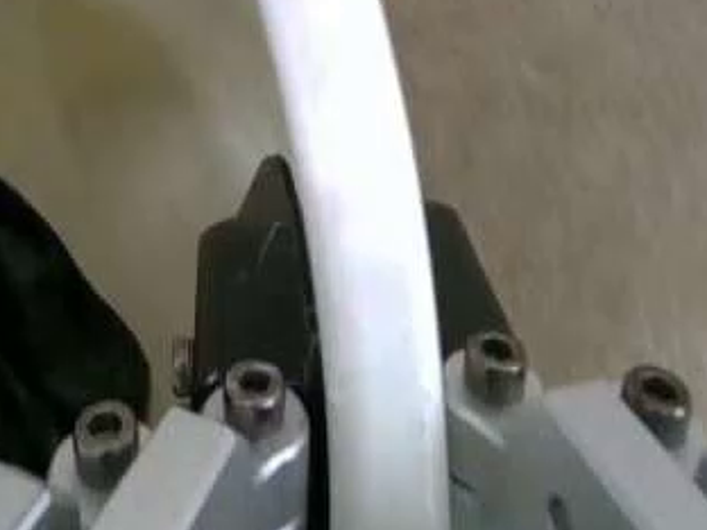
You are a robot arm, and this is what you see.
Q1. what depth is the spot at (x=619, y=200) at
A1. 38.3cm

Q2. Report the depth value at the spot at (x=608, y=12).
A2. 38.3cm

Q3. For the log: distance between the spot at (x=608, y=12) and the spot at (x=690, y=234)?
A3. 8.9cm

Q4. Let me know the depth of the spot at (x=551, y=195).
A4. 38.6cm

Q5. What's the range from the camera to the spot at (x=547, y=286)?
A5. 38.7cm

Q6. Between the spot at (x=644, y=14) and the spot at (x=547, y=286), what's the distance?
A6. 11.0cm

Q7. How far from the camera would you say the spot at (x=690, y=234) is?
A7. 38.2cm

